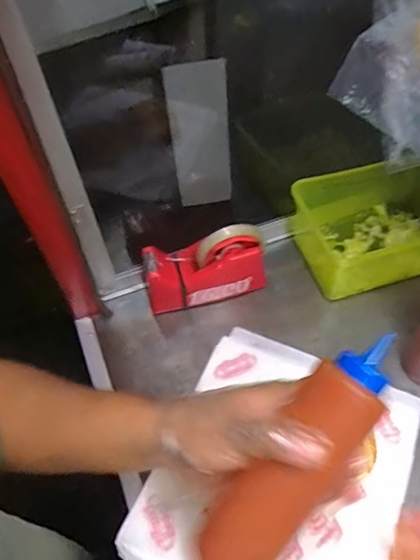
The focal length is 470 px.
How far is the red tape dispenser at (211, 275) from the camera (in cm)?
60.8
